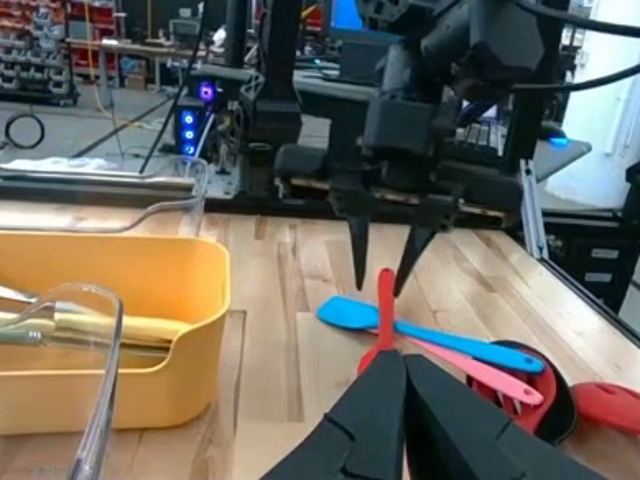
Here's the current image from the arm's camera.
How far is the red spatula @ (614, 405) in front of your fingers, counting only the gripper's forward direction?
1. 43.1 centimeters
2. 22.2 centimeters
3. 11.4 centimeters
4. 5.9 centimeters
2
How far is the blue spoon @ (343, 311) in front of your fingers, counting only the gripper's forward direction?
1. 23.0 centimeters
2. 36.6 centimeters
2
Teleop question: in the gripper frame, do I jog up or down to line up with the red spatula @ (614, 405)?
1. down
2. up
1
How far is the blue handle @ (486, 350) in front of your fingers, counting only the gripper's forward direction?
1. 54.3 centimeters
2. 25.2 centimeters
2
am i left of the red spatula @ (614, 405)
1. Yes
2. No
1
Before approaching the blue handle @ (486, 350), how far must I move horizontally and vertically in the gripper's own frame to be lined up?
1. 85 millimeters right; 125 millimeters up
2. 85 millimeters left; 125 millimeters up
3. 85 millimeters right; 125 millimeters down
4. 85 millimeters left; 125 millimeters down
3
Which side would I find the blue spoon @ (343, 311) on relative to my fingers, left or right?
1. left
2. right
1
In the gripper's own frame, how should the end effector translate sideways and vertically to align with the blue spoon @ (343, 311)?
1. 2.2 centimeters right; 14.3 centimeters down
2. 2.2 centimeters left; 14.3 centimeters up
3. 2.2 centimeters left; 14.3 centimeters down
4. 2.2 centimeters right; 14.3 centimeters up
3
